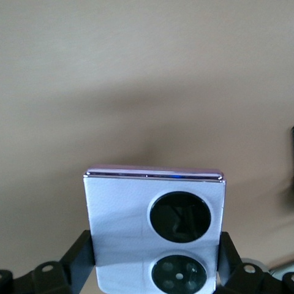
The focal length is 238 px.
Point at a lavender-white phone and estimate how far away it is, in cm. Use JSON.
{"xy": [155, 229], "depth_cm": 12.8}
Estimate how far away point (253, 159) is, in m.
0.343
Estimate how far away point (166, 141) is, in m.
0.310
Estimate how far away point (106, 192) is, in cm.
12.6
